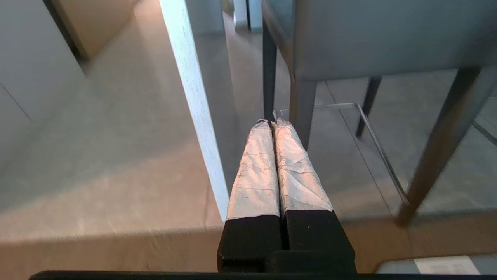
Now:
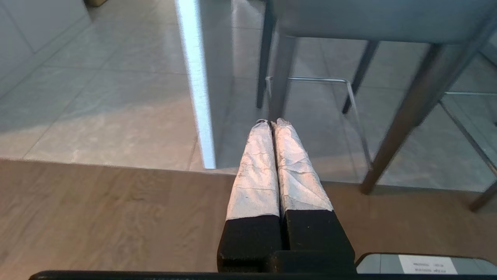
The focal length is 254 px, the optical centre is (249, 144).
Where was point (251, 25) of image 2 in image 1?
[244, 57]
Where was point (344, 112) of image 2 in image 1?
[358, 135]
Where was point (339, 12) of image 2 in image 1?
[361, 51]
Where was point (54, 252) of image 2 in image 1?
out of view
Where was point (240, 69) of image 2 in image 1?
[241, 104]
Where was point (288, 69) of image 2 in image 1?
[307, 115]
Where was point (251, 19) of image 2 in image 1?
[243, 51]
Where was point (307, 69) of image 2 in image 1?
hidden
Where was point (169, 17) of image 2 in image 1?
[163, 61]
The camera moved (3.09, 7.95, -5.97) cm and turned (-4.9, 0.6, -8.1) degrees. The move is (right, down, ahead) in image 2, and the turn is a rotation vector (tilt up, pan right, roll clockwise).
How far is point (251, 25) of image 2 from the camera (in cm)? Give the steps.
Match in image 1: (244, 57)
Lens distortion: small
Without the rotation = (244, 57) rotated by (4.9, -0.6, 8.1) degrees = (255, 32)
Parallax in y = 32 - 25 = 7 px, too small to triangulate
Depth ≈ 173.0 cm
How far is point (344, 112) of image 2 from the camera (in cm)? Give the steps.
Match in image 1: (358, 135)
Lens distortion: small
Without the rotation = (358, 135) rotated by (4.9, -0.6, 8.1) degrees = (357, 129)
Parallax in y = 129 - 112 = 17 px
Pixels from centre = 129 - 144 = -15 px
Depth = (focal length · move down - pixels from centre · move ahead) / parallax = (254 · 7.95 - (-15) · (-5.97)) / 17 = (2019.3 - 89.55) / 17 = 1929.75 / 17 = 113.5 cm
